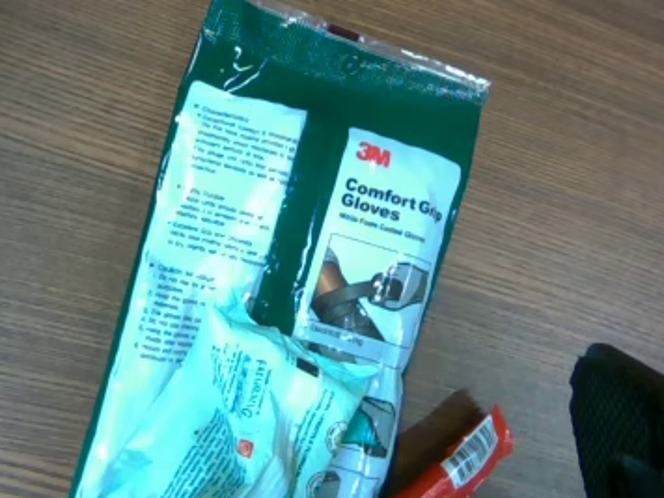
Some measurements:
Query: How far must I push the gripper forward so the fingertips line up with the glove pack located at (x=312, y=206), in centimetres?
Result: 15.3cm
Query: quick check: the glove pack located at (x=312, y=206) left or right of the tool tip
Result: right
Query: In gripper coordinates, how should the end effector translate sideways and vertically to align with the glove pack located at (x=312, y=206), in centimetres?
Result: 2.3cm right, 5.5cm down
